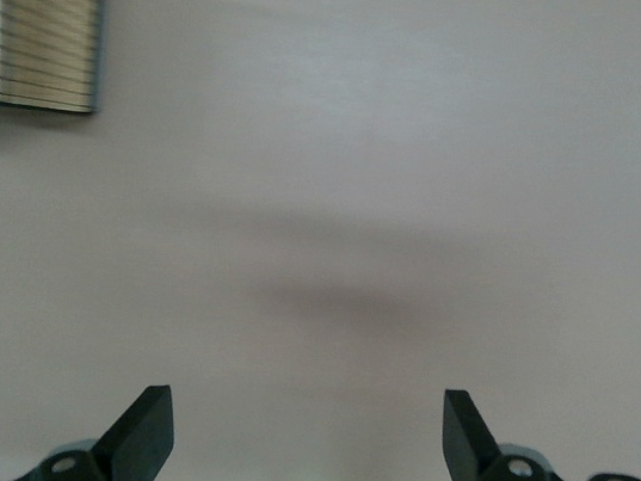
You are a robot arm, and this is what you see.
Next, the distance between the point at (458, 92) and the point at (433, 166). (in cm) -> 9.0 centimetres
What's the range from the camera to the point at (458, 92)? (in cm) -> 53.0 centimetres
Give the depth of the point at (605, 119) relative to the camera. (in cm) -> 52.5 centimetres
